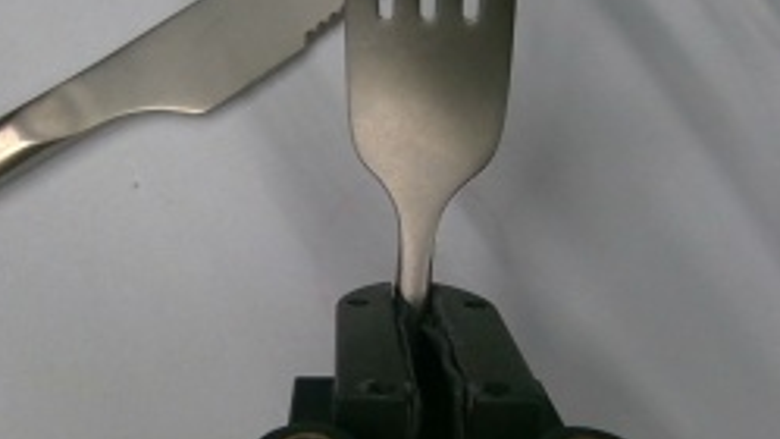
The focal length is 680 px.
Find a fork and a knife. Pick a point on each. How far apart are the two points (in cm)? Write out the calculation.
Fork: pixel (427, 61), depth ≈ 8.7 cm
Knife: pixel (211, 51), depth ≈ 14.3 cm
Difference in the image plane ≈ 4.3 cm
Depth difference = 14.3 − 8.7 = 5.6 cm
Distance = √(difference in the image plane² + depth difference²) = √(4.3² + 5.6²) = 7.1 cm
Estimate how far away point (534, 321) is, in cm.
13.7
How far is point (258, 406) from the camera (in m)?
0.14
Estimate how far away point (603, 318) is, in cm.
13.7
